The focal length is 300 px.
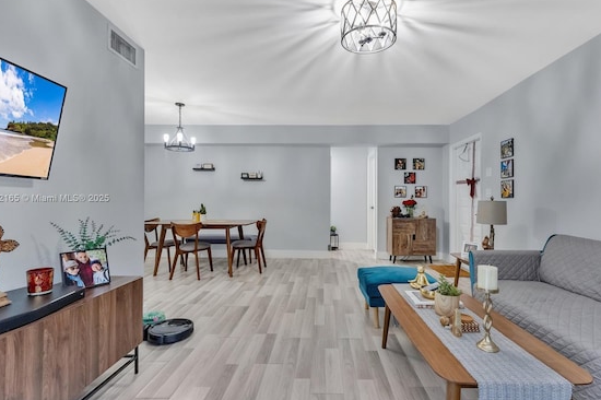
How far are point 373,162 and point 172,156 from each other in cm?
421

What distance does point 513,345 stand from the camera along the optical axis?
4.88ft

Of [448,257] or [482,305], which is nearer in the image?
[482,305]

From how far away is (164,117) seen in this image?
5455mm

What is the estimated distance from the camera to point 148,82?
148 inches

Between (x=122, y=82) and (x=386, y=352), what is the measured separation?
3056 millimetres

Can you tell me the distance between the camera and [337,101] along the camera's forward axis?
4.24m

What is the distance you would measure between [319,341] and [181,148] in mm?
3824

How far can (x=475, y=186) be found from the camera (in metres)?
4.67

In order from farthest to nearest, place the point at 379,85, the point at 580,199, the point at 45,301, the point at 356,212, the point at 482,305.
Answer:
the point at 356,212
the point at 379,85
the point at 580,199
the point at 482,305
the point at 45,301

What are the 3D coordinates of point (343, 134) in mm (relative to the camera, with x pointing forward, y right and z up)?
(5685, 847, 1252)

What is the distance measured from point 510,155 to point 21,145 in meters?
4.53

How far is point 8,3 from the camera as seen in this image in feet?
5.46

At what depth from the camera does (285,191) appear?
240 inches

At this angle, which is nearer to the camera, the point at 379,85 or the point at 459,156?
the point at 379,85

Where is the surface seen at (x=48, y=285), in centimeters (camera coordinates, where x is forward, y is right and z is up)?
(169, -133, -46)

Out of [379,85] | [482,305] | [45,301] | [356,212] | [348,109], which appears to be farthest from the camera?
[356,212]

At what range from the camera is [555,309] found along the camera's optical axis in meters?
1.94

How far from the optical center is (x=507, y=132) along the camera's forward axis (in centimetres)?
367

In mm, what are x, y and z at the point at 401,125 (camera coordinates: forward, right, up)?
(5573, 1943, 1431)

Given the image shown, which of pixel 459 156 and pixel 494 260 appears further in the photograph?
pixel 459 156

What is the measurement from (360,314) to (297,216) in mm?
3214

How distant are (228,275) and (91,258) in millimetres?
2817
